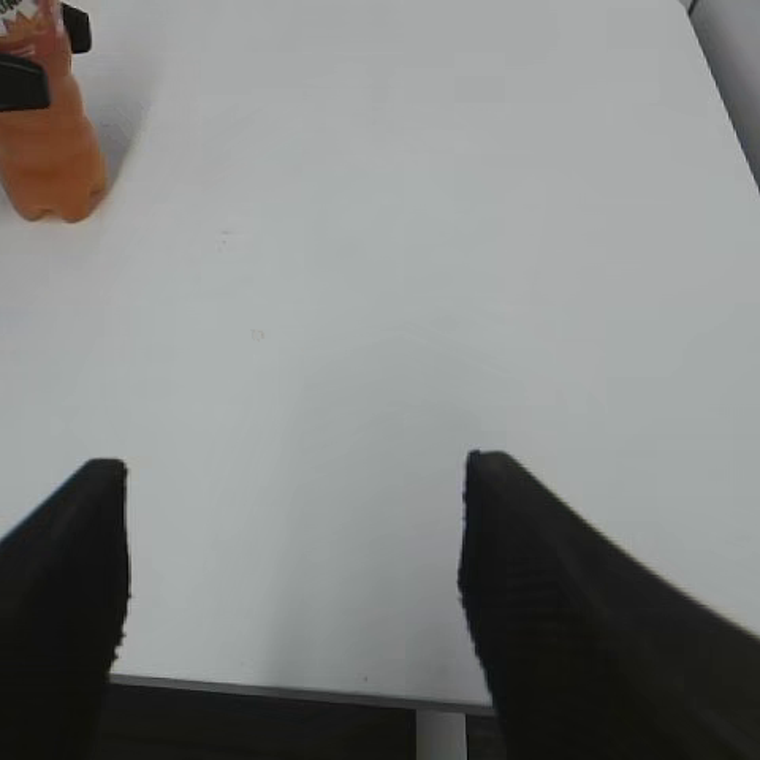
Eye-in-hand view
State the lateral offset of the bottle seen at [37, 133] with respect to the gripper tips.
Options: left 14.2 cm | right 14.2 cm
left 14.2 cm
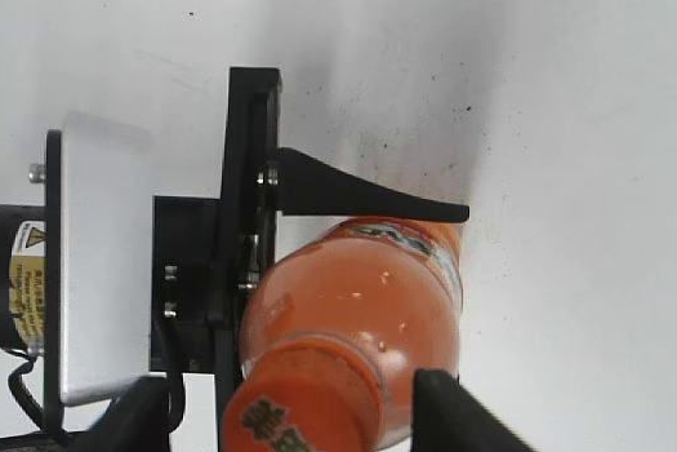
State the lateral offset of the bottle seen at [378, 302] with respect to the gripper tips.
Options: right 2.1 cm | left 2.1 cm
right 2.1 cm
